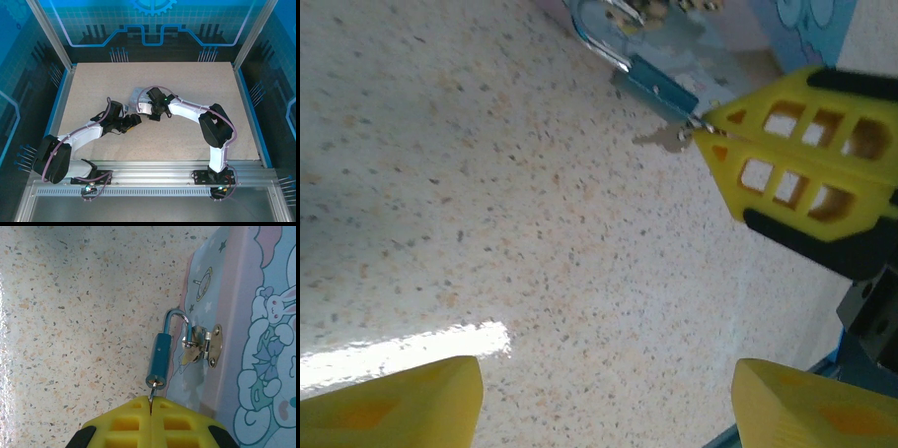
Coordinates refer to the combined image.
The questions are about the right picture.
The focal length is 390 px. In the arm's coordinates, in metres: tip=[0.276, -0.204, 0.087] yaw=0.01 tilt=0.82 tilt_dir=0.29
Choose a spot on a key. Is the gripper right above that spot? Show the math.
Key: pixel (663, 140)
Going straight down, the gripper lands at: (463, 288)
Error right in the picture ≈ 0.118 m
Error up in the picture ≈ 0.052 m
Picture right, in the arm's axes = (cos(yaw), sin(yaw)) = (cos(0.01), sin(0.01)) = (1.000, 0.010)
Picture up, in the arm's axes = (-sin(yaw), cos(yaw)) = (-0.010, 1.000)
Move = error right · picture right + error up · picture up = 0.118 · (1.000, 0.010) + 0.052 · (-0.010, 1.000) = (0.117, 0.053) m
Target = tip + move = (0.276, -0.204) + (0.117, 0.053) = (0.393, -0.151) m
Distance to move = √(0.117² + 0.053²) = 0.128 m
Lined up (within 0.02 m)? 0.128 ≥ 0.02, so no
